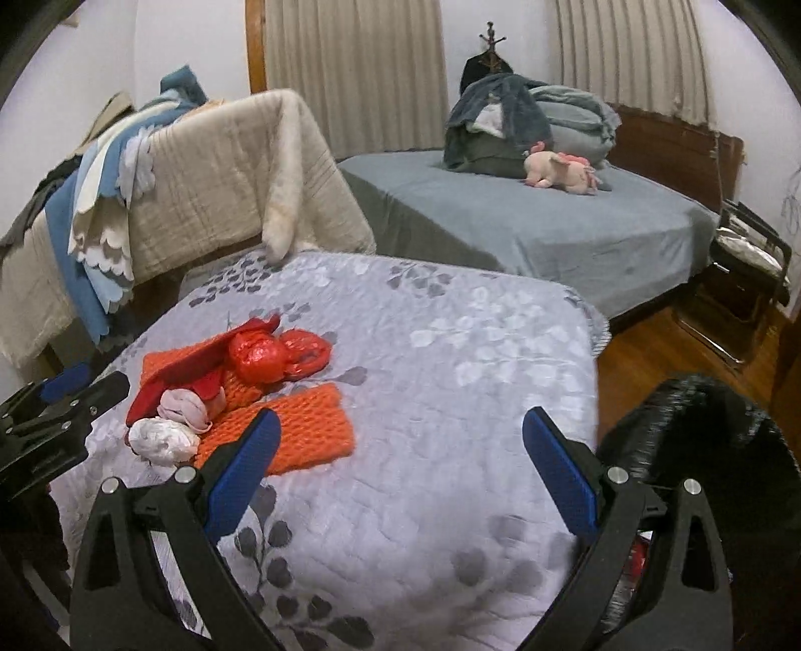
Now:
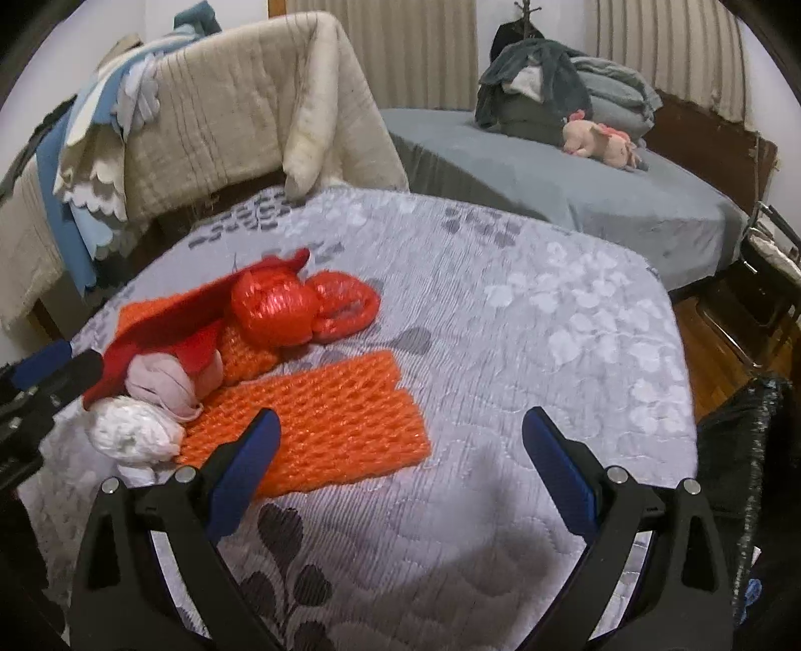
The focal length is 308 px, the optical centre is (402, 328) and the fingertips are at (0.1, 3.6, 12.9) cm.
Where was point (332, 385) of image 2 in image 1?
[295, 406]
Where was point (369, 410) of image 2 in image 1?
[317, 420]
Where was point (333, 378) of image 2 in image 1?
[296, 402]
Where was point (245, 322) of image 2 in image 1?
[239, 367]
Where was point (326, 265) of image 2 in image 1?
[295, 323]
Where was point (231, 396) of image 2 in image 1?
[231, 416]
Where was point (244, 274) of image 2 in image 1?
[236, 334]
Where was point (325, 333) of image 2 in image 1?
[293, 373]
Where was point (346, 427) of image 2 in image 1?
[302, 431]
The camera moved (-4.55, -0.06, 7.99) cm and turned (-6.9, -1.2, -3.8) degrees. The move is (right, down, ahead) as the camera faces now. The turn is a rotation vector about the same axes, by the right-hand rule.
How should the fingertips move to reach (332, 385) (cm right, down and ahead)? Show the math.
Same point in image 1: (295, 406)
Lens distortion: too large to triangulate
Depth by eye: about 15.2 cm
Right of the camera = (x - centre x) * depth / focal length = (332 - 402) * 15.2 / 308 = -3.5 cm
Down from the camera = (y - centre y) * depth / focal length = (385 - 328) * 15.2 / 308 = 2.8 cm
From the fingertips = (right, down, depth) - fingertips = (-3.5, 2.8, 15.2) - (0.1, 3.6, 12.9) = (-3.6, -0.8, 2.3) cm
Between the fingers? no
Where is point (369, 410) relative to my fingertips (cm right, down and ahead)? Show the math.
Same point in image 1: (317, 420)
Lens distortion: too large to triangulate
Depth by eye: about 13.8 cm
Right of the camera = (x - centre x) * depth / focal length = (369 - 402) * 13.8 / 308 = -1.5 cm
Down from the camera = (y - centre y) * depth / focal length = (410 - 328) * 13.8 / 308 = 3.7 cm
From the fingertips = (right, down, depth) - fingertips = (-1.5, 3.7, 13.8) - (0.1, 3.6, 12.9) = (-1.6, 0.1, 0.9) cm
Between the fingers? maybe
